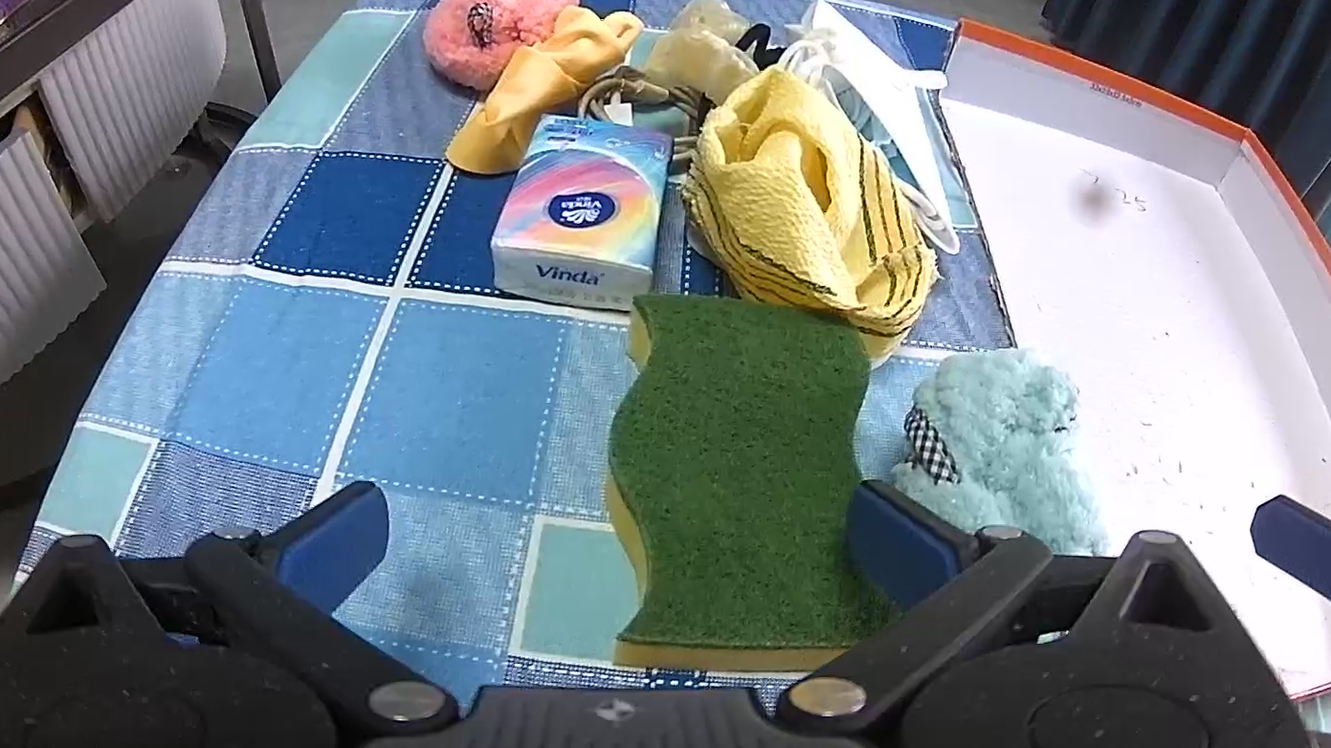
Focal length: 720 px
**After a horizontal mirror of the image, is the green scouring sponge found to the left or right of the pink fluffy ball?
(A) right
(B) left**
(B)

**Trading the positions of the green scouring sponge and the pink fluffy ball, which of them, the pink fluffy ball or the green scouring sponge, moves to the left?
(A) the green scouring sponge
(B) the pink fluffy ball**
(A)

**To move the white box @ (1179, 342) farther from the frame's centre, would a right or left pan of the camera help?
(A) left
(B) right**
(A)

